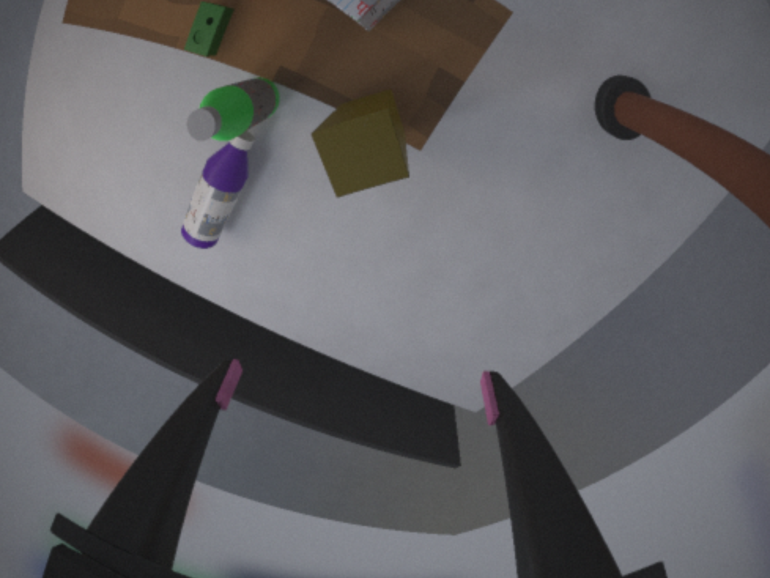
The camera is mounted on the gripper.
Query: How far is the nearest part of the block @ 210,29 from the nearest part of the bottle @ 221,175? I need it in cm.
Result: 10.2
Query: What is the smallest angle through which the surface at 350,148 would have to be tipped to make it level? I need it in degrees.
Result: 0
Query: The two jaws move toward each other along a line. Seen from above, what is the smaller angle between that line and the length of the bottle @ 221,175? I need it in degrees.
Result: 54
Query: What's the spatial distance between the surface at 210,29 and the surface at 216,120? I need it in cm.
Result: 16.6
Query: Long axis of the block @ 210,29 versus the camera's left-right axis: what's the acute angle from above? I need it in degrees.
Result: 63
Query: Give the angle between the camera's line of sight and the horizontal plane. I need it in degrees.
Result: 51
